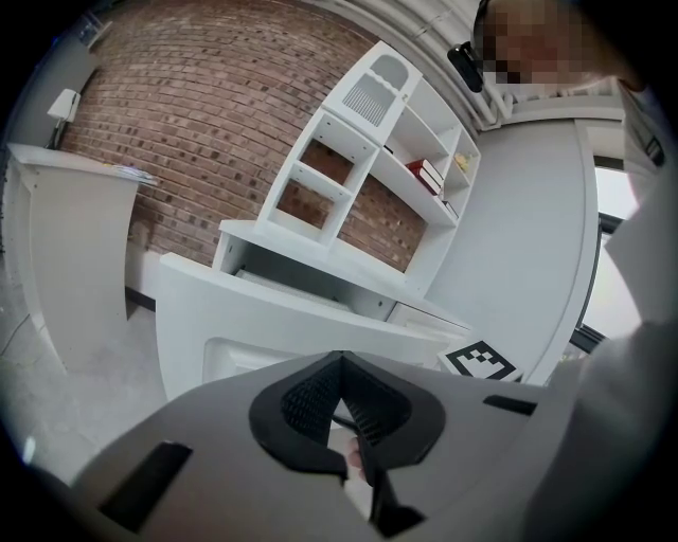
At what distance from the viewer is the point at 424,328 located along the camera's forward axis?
17.57 inches

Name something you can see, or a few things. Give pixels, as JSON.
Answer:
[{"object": "brick wall", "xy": [181, 126]}]

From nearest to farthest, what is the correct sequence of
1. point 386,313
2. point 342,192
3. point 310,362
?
point 310,362 < point 386,313 < point 342,192

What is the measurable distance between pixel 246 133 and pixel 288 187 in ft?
1.27

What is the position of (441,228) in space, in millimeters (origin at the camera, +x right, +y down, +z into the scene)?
(713, -307, 998)

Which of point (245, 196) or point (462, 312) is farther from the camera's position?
point (462, 312)

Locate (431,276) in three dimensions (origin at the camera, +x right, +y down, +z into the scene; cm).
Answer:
(59.5, 3.3, 95.5)

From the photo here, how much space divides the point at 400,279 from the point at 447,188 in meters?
0.78

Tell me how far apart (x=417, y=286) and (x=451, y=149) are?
908 mm

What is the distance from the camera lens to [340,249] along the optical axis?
0.92 meters

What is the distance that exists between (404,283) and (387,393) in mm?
1180

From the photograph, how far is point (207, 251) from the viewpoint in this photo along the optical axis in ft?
2.42

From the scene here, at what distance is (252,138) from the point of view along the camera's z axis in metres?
0.64

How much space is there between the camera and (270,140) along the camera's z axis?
2.205 feet

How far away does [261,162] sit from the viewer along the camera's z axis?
697 millimetres

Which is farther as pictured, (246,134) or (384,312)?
(246,134)

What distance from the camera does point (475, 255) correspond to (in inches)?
39.75

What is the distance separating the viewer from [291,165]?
49.8cm
